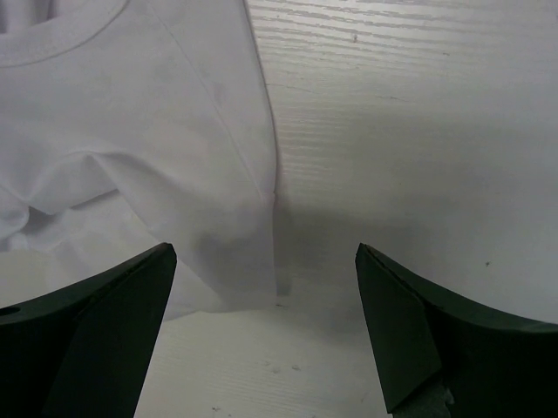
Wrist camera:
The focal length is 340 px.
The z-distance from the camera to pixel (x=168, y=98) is 18.4 cm.
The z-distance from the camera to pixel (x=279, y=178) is 18.9 cm.
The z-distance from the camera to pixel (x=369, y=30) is 15.3 cm.
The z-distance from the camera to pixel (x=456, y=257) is 18.2 cm.
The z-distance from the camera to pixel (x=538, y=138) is 15.4 cm.
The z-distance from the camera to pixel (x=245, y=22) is 16.2 cm.
